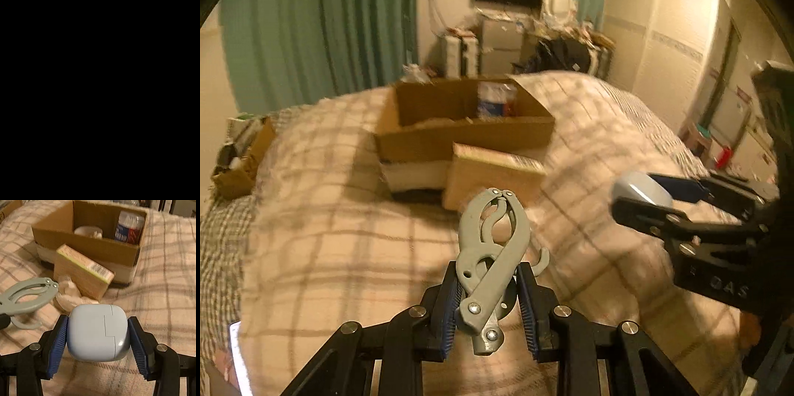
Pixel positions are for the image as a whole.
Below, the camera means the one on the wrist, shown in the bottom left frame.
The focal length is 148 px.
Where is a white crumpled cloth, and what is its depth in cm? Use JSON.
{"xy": [68, 296], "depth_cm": 25.5}
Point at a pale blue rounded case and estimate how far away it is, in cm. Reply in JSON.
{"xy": [97, 332], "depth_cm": 9.6}
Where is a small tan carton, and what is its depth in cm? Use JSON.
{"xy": [83, 273], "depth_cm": 23.8}
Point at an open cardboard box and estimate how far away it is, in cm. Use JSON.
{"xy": [89, 244], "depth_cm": 24.7}
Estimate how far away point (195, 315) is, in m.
0.160
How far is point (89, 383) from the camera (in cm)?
11.6
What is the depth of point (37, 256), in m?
0.342
